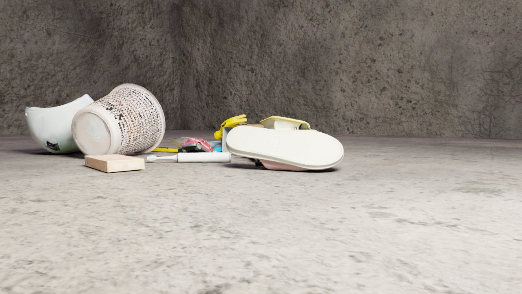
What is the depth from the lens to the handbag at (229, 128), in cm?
162.3
